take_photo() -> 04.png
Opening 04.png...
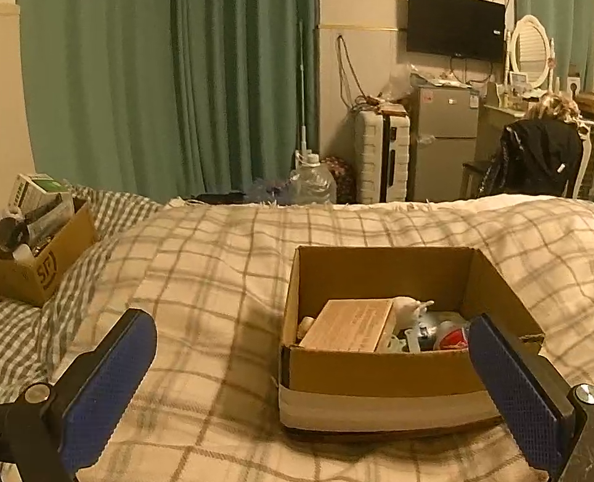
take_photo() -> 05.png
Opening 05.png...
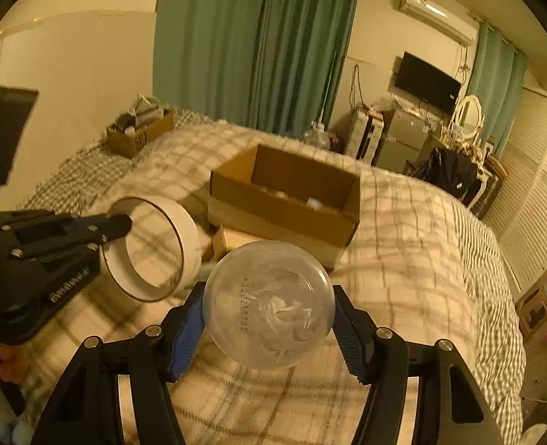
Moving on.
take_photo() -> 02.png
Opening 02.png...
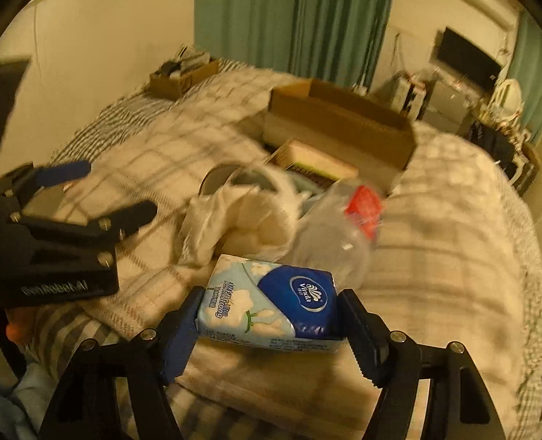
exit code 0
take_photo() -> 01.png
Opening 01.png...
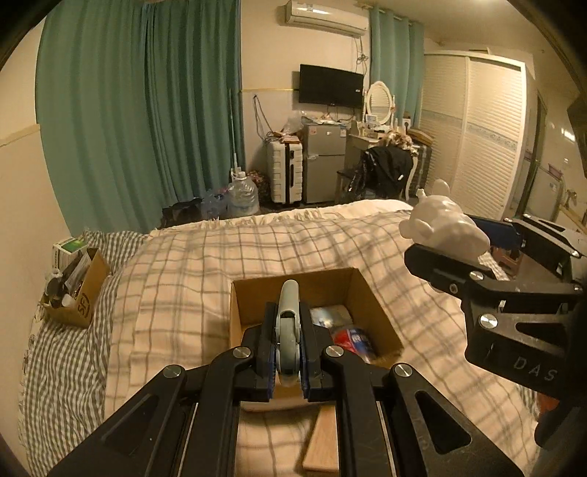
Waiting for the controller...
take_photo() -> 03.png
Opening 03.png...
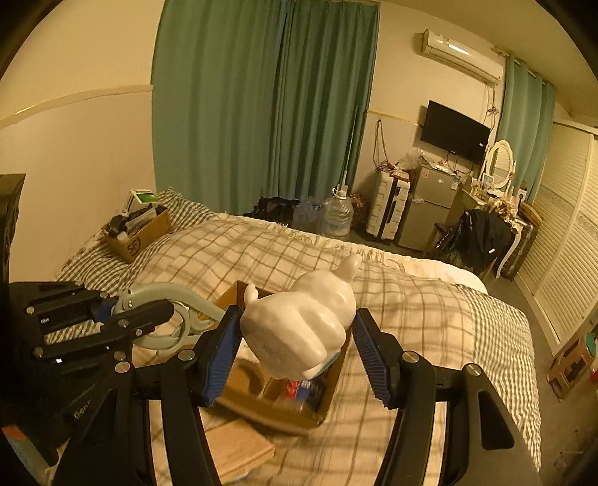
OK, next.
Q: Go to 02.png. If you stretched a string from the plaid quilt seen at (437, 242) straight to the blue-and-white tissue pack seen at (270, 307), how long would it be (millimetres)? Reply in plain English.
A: Straight-line distance, the plaid quilt seen at (437, 242) to the blue-and-white tissue pack seen at (270, 307): 168 millimeters.
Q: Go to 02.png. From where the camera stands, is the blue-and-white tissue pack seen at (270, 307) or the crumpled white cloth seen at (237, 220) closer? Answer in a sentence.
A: When the blue-and-white tissue pack seen at (270, 307) and the crumpled white cloth seen at (237, 220) are compared by distance to the camera, the closer is the blue-and-white tissue pack.
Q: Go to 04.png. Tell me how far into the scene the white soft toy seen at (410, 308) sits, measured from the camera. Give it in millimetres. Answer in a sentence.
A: The white soft toy seen at (410, 308) appears at a camera distance of 404 millimeters.
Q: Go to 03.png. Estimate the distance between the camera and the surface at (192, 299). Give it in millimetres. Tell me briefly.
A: The surface at (192, 299) sits 173 millimeters from the camera.
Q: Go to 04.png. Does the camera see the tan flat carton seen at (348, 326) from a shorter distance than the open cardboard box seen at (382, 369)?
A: No
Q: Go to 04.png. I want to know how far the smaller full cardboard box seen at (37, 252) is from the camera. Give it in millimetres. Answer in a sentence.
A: The camera sees the smaller full cardboard box seen at (37, 252) at a depth of 505 millimeters.
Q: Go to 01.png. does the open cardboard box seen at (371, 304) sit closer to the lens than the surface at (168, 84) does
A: Yes
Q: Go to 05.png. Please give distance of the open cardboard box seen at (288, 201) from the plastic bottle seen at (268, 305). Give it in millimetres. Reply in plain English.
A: Straight-line distance, the open cardboard box seen at (288, 201) to the plastic bottle seen at (268, 305): 210 millimeters.
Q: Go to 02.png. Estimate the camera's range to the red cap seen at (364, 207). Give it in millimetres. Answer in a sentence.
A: Measured from the camera, the red cap seen at (364, 207) is 151 millimeters away.
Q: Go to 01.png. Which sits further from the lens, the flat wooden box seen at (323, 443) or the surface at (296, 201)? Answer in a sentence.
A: For the surface at (296, 201) versus the flat wooden box seen at (323, 443), the deeper object is the surface at (296, 201).
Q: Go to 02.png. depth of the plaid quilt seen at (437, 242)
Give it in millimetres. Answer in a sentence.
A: The distance from the camera to the plaid quilt seen at (437, 242) is 163 millimeters.
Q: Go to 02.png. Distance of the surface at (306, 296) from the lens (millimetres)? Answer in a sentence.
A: From where the picture was taken, the surface at (306, 296) is about 104 millimeters away.
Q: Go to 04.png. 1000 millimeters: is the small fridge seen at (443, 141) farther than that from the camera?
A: Yes
